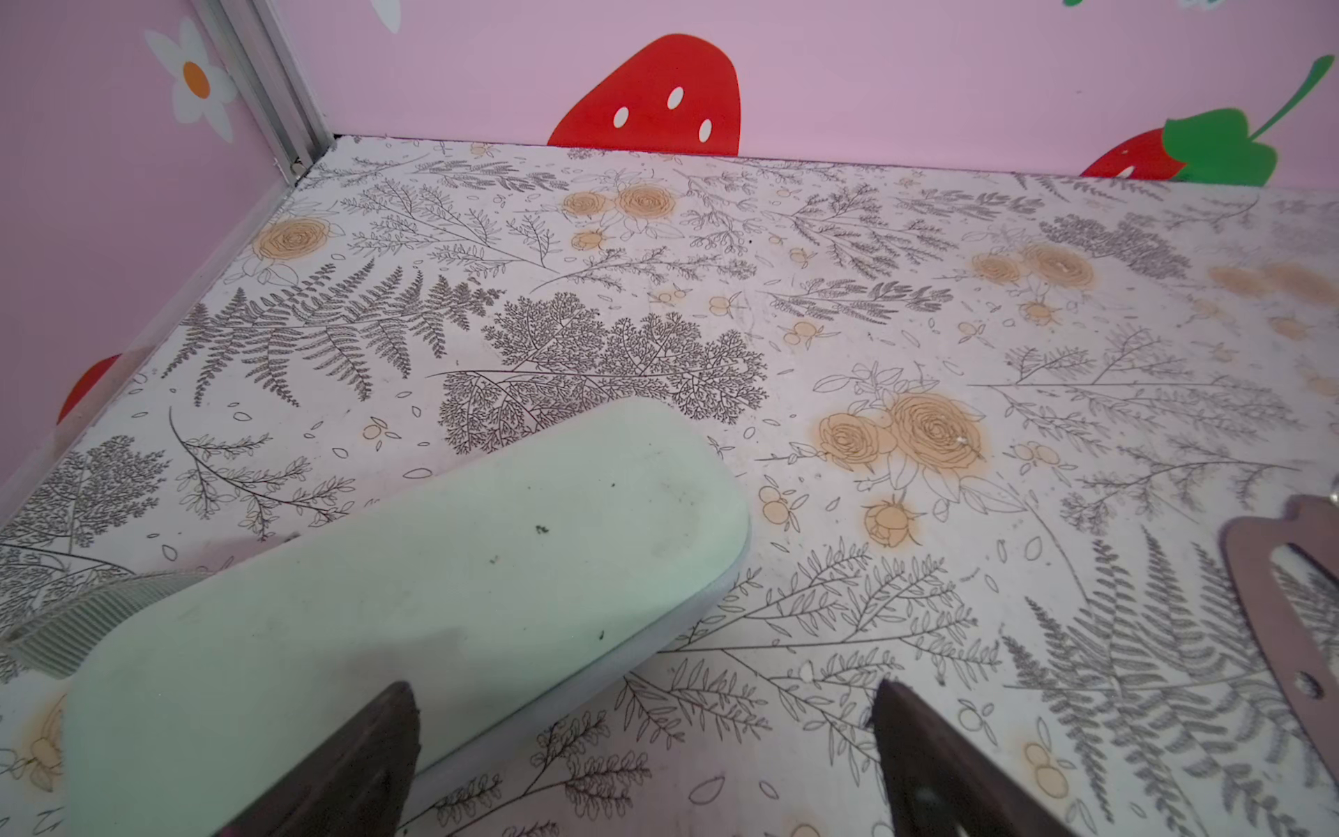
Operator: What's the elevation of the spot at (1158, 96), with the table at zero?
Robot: about 3.6 centimetres
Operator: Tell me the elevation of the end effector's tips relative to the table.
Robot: about 6.1 centimetres
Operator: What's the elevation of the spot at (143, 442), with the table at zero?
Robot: about 0.0 centimetres
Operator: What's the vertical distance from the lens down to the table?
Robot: about 16.7 centimetres
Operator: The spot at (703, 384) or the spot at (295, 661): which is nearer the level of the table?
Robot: the spot at (703, 384)
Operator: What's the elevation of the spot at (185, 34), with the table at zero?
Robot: about 6.0 centimetres
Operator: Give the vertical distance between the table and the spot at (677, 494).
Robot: about 4.6 centimetres
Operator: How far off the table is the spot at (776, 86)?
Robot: about 3.0 centimetres
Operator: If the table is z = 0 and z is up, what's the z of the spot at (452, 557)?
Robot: about 4.5 centimetres
